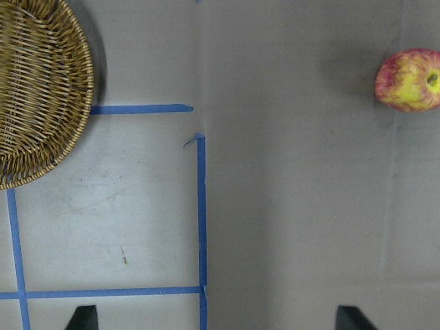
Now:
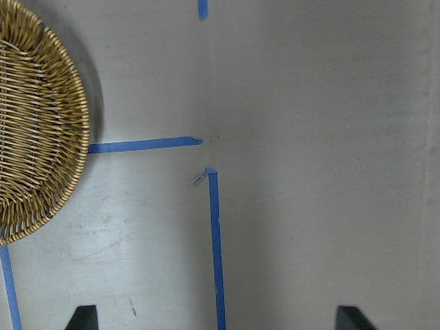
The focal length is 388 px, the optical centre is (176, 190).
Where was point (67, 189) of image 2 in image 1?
[71, 141]
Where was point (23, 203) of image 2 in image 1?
[31, 154]
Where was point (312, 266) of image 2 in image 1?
[286, 228]
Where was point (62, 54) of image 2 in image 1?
[73, 22]
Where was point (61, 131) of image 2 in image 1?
[68, 92]
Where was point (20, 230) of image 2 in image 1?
[27, 176]
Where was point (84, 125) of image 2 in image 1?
[89, 85]
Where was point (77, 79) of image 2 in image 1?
[85, 45]
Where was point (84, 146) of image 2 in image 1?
[88, 104]
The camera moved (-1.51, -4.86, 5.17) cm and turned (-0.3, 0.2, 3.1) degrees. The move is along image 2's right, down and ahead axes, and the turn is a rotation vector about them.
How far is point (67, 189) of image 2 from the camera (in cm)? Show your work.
In image 1: (71, 141)
Lens distortion: small
With the camera's turn undone = (71, 141) rotated by (0.3, -0.2, -3.1) degrees = (67, 145)
Parallax in y = 145 - 189 = -44 px
Pixels from centre = 145 - 190 = -45 px
Depth = (focal length * move down - pixels from centre * move ahead) / parallax = (388 * (-4.86) - (-45) * 5.17) / (-44) = (-1885.68 - (-232.65)) / (-44) = -1653.03 / (-44) = 37.6 cm
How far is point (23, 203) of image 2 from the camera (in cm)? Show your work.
In image 1: (31, 154)
Lens distortion: small
With the camera's turn undone = (31, 154) rotated by (0.3, -0.2, -3.1) degrees = (28, 160)
Parallax in y = 160 - 203 = -43 px
Pixels from centre = 160 - 190 = -30 px
Depth = (focal length * move down - pixels from centre * move ahead) / parallax = (388 * (-4.86) - (-30) * 5.17) / (-43) = (-1885.68 - (-155.1)) / (-43) = -1730.58 / (-43) = 40.2 cm
